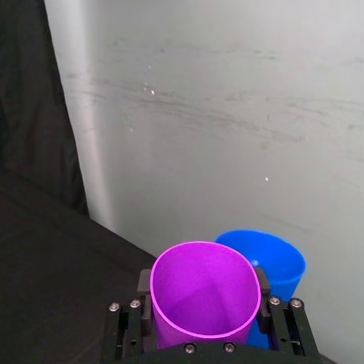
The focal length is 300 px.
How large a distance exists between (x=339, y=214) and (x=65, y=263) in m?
0.489

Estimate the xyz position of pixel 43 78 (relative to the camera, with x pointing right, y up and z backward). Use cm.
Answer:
(-36.6, 27.5, -78.8)

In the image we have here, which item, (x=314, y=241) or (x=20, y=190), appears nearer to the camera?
(x=314, y=241)

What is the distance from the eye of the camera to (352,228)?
0.556 m

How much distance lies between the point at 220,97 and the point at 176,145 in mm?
179

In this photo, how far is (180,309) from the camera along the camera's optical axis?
0.175 meters

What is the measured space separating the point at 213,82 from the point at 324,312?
556mm

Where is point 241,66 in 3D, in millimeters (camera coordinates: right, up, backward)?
(115, 224, -578)

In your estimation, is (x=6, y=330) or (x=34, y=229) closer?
(x=6, y=330)

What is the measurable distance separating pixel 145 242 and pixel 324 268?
1.860 feet

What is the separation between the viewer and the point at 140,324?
0.433 feet

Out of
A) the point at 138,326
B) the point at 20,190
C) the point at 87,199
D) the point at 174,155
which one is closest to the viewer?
the point at 138,326

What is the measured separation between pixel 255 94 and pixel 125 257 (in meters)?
0.386

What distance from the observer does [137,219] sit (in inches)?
38.64

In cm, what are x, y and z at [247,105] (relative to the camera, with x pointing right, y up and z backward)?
(12.9, 15.2, -60.0)

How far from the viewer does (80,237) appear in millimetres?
507

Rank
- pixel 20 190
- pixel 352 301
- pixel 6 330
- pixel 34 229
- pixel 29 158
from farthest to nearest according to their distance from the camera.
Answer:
1. pixel 29 158
2. pixel 20 190
3. pixel 352 301
4. pixel 34 229
5. pixel 6 330

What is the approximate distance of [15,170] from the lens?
832mm

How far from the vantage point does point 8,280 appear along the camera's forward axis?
1.368 feet

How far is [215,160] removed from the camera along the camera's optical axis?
0.696 metres

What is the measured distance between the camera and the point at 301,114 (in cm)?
54.0

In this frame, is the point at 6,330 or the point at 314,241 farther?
the point at 314,241

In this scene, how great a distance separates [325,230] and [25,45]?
0.814 metres
